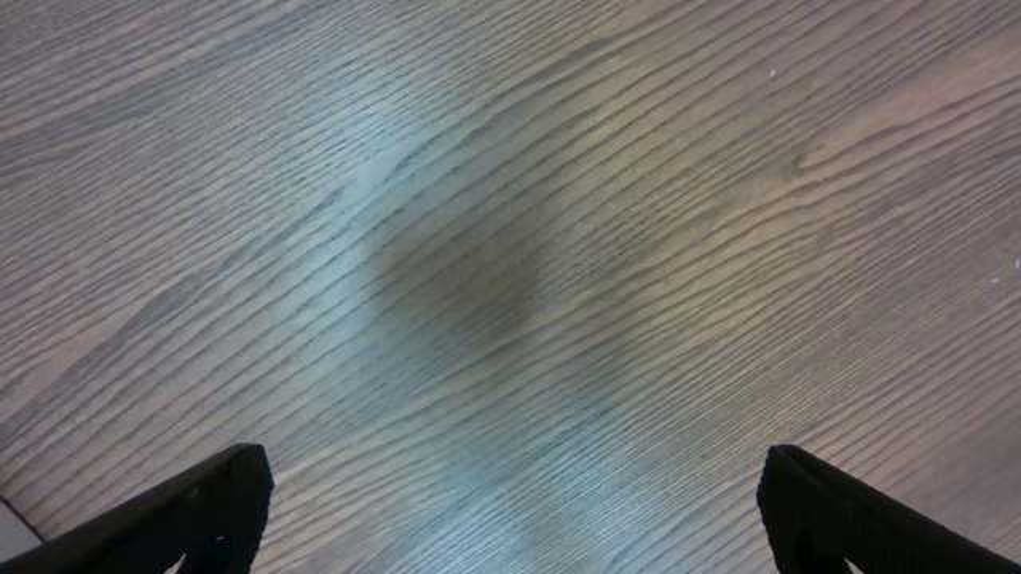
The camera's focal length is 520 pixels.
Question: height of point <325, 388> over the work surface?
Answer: 0mm

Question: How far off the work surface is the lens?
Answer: 292mm

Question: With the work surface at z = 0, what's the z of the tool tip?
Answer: 205mm

